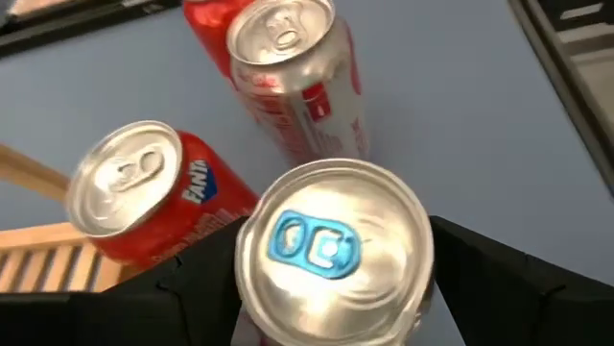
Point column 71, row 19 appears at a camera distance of 44.4 cm.
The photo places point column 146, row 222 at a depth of 12.1 cm.
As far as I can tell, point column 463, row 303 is 8.3 cm from the camera.
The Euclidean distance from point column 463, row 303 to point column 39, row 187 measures 22.3 cm.
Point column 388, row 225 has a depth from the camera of 8.4 cm.
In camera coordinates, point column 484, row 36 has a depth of 29.3 cm.
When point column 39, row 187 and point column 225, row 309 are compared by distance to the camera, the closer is point column 225, row 309.
